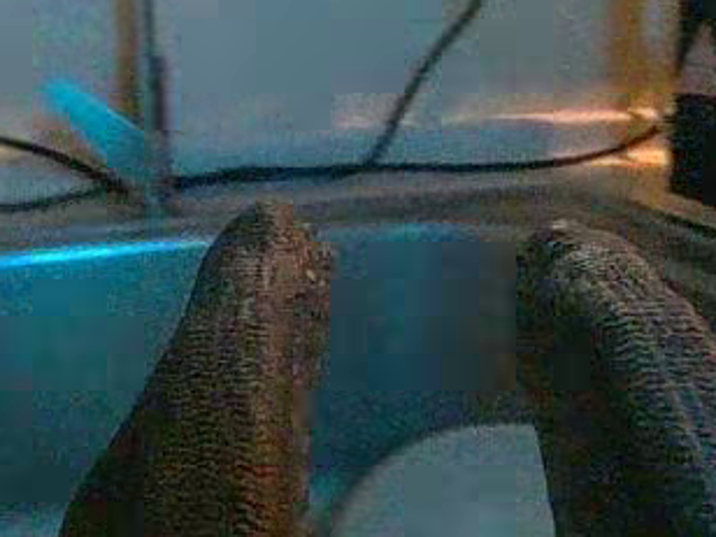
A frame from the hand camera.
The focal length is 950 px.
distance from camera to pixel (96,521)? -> 6.5 centimetres
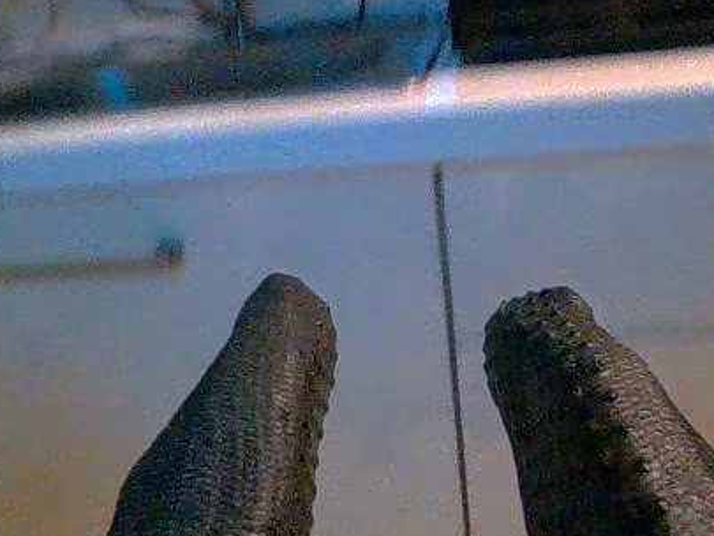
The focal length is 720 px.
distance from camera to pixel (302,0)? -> 87.0 centimetres
